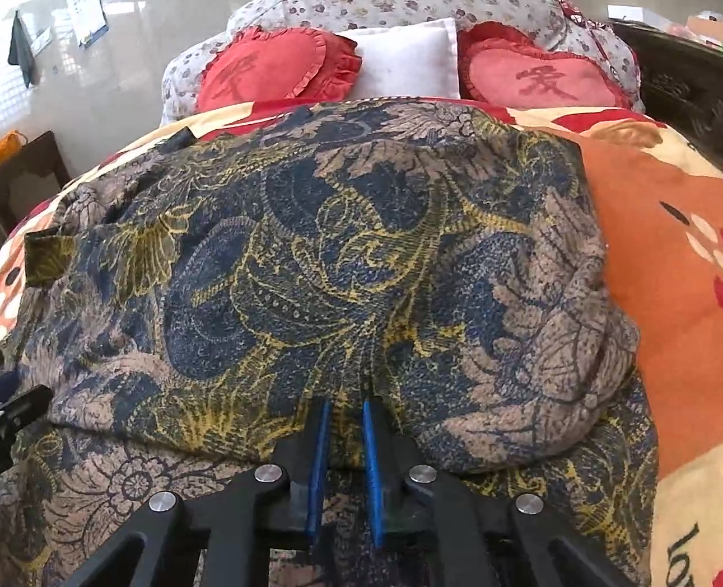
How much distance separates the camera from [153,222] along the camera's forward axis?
171 mm

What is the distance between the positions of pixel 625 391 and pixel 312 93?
60.9 centimetres

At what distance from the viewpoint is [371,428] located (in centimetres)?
9.5

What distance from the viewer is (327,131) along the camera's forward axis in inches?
8.56

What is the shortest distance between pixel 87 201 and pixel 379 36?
643 millimetres

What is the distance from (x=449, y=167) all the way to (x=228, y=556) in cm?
16.9

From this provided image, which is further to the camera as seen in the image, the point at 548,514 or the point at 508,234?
the point at 508,234

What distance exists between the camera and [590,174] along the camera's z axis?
174mm

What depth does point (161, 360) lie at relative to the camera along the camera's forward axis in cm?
13.5

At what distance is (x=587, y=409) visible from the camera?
0.084 m

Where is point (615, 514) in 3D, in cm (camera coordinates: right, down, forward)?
(7.8, 6.4, 6.6)

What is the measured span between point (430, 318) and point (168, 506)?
3.95 inches

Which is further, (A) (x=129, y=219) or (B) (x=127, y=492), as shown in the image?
(A) (x=129, y=219)

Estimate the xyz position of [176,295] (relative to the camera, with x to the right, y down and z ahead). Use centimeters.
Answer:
(-8.9, 0.0, 15.1)

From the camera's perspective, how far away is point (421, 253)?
0.425 feet

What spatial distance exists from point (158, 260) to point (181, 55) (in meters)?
0.966

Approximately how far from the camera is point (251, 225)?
0.154 metres

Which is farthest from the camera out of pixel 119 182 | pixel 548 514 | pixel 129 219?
pixel 119 182

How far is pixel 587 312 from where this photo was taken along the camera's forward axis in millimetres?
94

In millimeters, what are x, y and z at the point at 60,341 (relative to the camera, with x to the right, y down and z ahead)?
(-196, 26, 160)

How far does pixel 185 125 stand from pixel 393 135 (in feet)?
1.148

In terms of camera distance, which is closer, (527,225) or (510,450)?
(510,450)

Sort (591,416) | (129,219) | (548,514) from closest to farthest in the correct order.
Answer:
(548,514) < (591,416) < (129,219)
